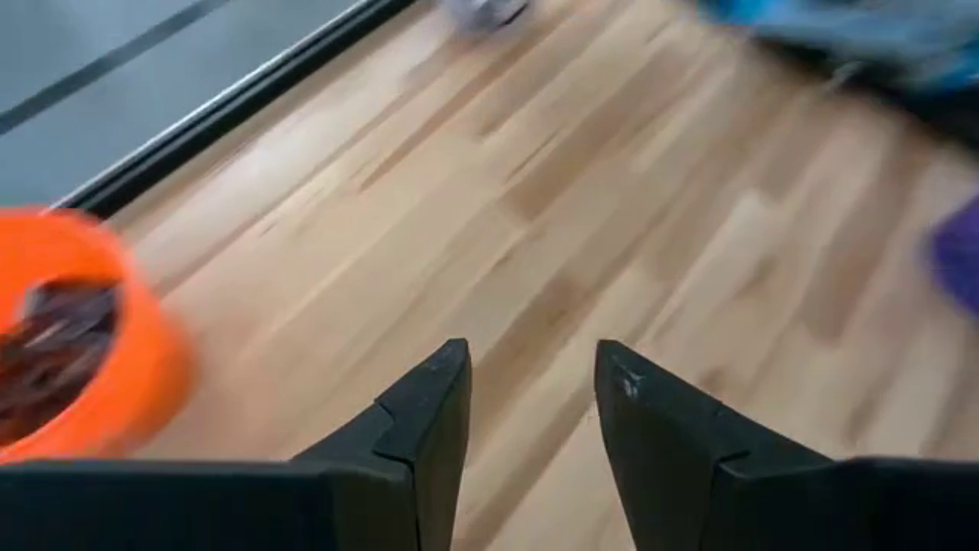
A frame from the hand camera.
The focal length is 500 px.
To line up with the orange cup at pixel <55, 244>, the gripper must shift left.
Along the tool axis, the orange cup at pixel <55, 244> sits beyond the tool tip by 0.20 m.
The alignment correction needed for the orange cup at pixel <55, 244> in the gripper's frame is 0.28 m to the left and 0.03 m down.
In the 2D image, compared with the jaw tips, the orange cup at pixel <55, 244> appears higher.
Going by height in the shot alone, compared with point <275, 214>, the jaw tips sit lower.
